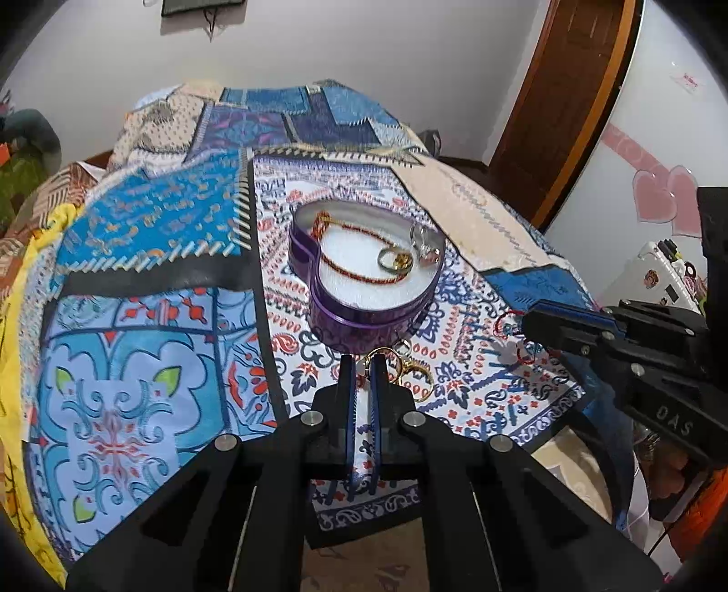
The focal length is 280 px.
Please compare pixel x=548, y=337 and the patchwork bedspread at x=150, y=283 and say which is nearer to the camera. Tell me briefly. The nearer one is pixel x=548, y=337.
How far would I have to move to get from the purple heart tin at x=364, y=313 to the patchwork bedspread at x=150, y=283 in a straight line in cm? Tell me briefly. Roughly 14.1 centimeters in a straight line.
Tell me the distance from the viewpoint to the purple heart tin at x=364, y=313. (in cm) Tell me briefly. Estimated at 12.5 centimeters.
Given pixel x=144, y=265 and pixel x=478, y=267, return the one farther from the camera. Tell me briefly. Looks like pixel x=478, y=267.
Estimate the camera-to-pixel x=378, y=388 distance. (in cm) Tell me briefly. The camera is 9.7 centimeters from pixel x=378, y=388.
